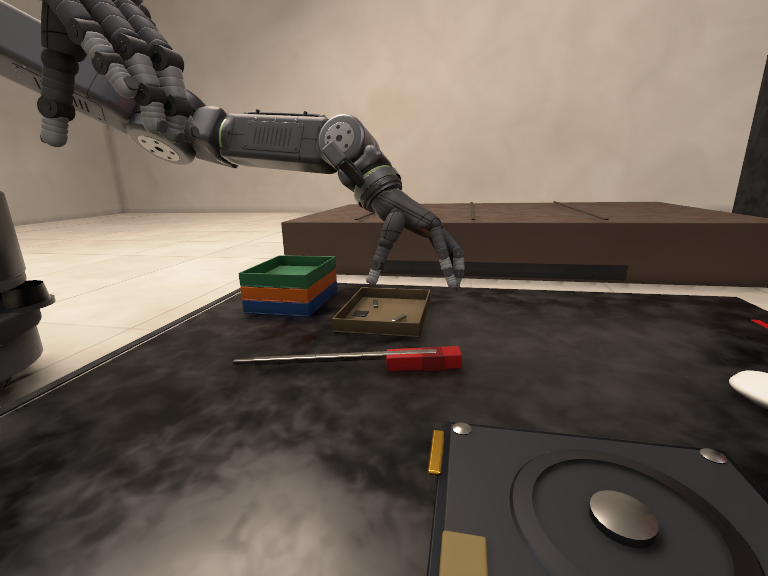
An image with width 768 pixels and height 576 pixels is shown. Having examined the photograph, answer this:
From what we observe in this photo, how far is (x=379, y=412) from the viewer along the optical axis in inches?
16.04

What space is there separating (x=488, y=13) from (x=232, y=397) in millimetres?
2673

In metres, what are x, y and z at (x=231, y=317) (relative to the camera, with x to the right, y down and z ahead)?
(-0.276, 0.053, 0.697)

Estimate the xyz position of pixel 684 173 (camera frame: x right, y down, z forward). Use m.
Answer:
(1.804, -0.687, 2.313)

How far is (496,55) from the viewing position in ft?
7.686

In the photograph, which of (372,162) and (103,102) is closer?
(372,162)

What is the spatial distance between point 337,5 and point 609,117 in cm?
182.4

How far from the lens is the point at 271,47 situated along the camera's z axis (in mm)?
2599

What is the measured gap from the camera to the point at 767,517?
0.239m

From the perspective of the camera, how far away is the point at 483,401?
0.422 metres

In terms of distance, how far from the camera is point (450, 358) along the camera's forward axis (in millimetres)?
482

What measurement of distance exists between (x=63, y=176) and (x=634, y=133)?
3776 millimetres

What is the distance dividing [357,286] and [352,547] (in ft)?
2.098

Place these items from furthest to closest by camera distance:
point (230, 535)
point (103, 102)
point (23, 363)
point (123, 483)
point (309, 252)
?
point (309, 252) > point (103, 102) > point (23, 363) > point (123, 483) > point (230, 535)

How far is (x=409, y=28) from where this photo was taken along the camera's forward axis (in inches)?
94.42

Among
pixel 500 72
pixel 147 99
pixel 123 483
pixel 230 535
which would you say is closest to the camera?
pixel 147 99

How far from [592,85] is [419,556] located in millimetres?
2738

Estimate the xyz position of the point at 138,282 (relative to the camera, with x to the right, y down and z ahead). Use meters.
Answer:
(-0.640, -0.014, 1.005)

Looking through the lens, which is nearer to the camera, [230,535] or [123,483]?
[230,535]

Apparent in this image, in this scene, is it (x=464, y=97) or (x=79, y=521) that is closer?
(x=79, y=521)

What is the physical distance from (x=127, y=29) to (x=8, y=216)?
1.376 ft

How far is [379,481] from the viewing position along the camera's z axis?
316mm

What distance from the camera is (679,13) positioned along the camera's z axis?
6.923 ft
